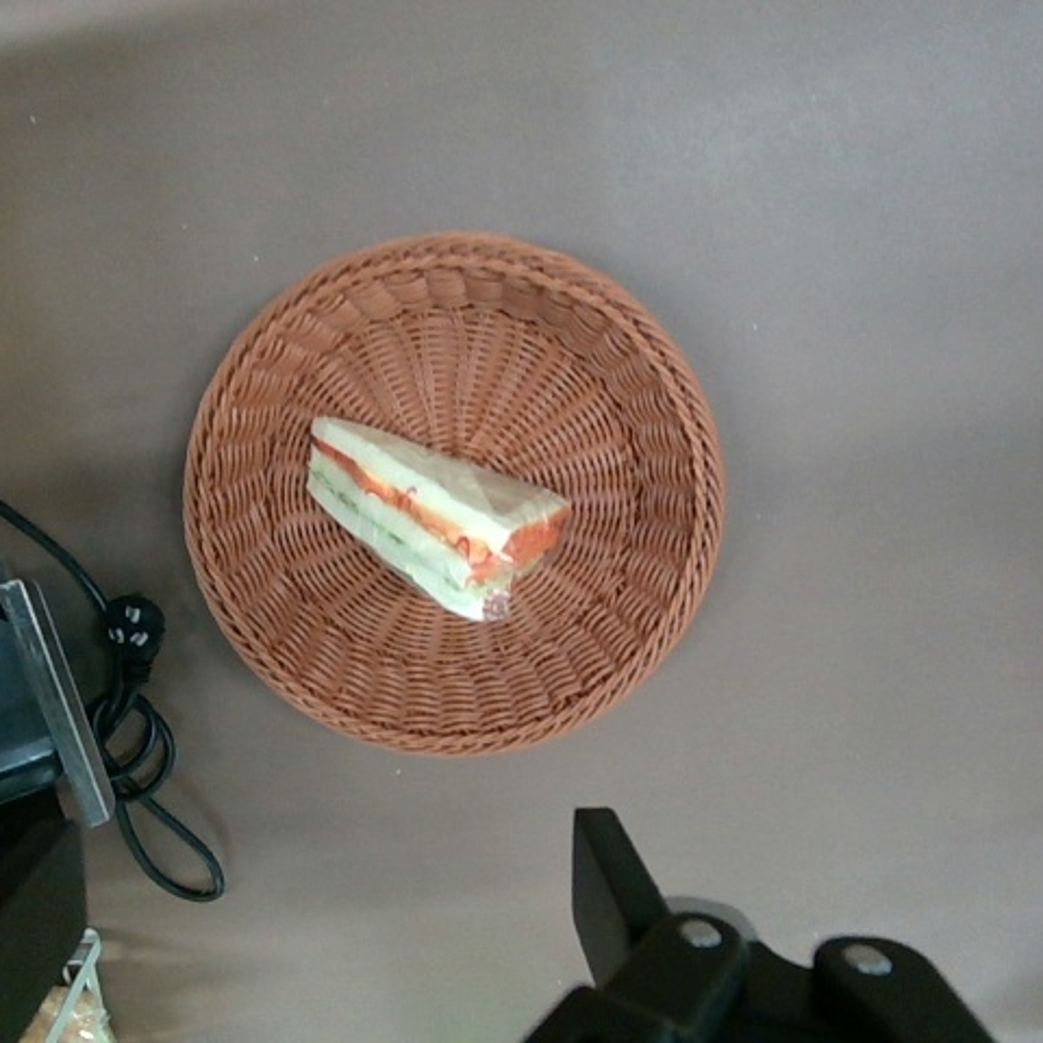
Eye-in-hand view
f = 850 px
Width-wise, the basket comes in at 11.5 in.
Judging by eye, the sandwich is 16.2 in from the camera.
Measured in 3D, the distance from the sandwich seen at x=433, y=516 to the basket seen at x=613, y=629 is 6.1 in.
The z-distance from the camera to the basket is 19.8 in.
